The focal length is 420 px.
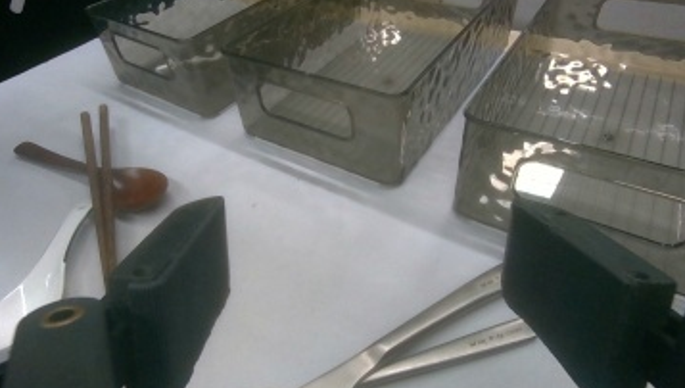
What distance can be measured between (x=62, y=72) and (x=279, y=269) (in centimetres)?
39.8

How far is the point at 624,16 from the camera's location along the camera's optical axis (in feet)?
1.25

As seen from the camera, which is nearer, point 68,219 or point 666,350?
point 666,350

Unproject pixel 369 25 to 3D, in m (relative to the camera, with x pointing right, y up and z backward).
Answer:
(0.031, 0.194, -0.482)

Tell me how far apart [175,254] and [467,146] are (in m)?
0.20

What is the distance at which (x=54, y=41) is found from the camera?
629mm

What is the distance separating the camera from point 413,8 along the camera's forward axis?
1.553 feet

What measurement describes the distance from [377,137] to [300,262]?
95 mm

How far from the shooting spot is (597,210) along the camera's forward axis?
26.9cm

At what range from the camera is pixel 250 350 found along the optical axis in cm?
22.1

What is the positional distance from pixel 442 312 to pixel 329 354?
0.210 feet

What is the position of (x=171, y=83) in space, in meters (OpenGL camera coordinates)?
(-0.157, 0.101, -0.377)

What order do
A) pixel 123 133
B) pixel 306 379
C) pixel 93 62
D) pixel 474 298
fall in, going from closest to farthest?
1. pixel 306 379
2. pixel 474 298
3. pixel 123 133
4. pixel 93 62

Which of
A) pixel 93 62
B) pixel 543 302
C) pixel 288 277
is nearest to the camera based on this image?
pixel 543 302

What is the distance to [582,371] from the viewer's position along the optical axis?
0.08m

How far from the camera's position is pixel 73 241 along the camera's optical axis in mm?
281

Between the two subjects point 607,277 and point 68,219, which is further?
point 68,219

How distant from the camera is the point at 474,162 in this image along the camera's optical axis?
245 mm

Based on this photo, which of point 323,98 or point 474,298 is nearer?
point 474,298

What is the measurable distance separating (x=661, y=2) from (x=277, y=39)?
326 millimetres

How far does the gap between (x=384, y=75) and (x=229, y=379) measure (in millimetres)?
309

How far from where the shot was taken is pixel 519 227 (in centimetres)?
9.4

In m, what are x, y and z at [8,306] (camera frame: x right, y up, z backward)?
(-0.195, -0.066, -0.235)
